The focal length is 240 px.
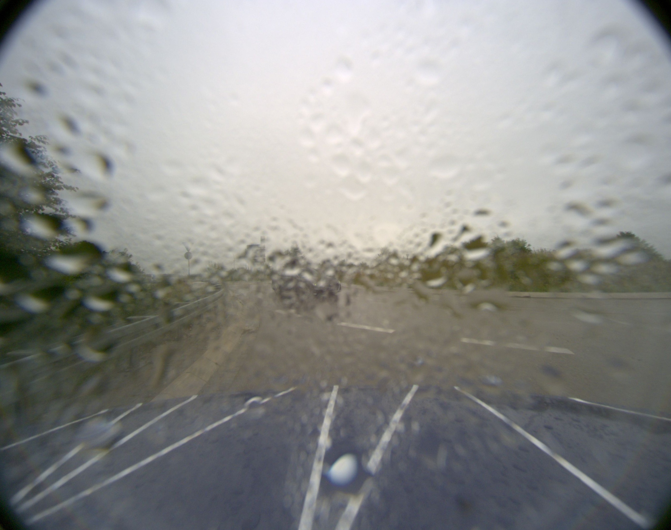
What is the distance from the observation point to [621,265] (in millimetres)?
12386

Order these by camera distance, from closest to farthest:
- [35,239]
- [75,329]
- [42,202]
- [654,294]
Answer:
1. [35,239]
2. [42,202]
3. [75,329]
4. [654,294]

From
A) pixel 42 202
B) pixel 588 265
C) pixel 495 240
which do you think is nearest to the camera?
pixel 42 202

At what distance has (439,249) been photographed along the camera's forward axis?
74.1 feet

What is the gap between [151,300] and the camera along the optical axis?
10900mm

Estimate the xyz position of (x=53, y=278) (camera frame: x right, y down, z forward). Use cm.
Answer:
(-808, 30, 673)

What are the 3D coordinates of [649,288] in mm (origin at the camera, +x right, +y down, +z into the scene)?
(12285, 838, 9245)

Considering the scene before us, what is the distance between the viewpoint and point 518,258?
15.4m

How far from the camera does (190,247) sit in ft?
62.4

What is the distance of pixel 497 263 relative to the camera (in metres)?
14.7

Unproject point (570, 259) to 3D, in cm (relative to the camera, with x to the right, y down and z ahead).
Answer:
(1416, -46, 1430)

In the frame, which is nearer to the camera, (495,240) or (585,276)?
(585,276)

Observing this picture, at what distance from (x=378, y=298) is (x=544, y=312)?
5.85 metres

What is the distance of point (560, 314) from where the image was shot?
672 centimetres

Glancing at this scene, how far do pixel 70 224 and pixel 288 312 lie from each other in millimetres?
6099

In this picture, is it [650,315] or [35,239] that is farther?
[650,315]

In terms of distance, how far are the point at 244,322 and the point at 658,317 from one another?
36.5ft

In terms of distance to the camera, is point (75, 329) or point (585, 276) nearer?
point (75, 329)

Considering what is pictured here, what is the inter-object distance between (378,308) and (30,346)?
969 cm

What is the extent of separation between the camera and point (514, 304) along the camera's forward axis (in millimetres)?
9149

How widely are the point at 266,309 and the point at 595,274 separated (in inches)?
629

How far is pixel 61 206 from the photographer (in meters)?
6.36

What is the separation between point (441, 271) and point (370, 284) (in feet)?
15.3
